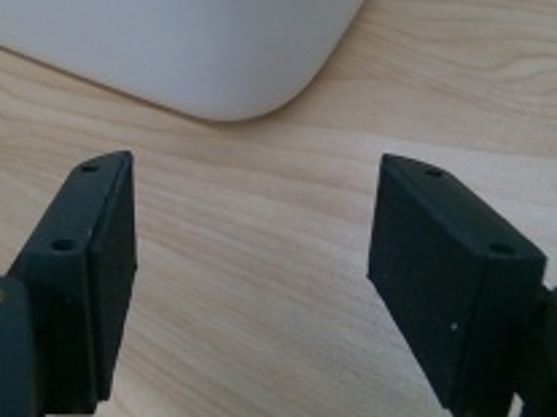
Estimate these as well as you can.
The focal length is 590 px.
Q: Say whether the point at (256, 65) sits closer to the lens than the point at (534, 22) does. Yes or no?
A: yes
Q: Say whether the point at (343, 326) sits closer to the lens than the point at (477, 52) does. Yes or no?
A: yes
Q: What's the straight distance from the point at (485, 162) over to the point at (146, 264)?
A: 4.3 inches
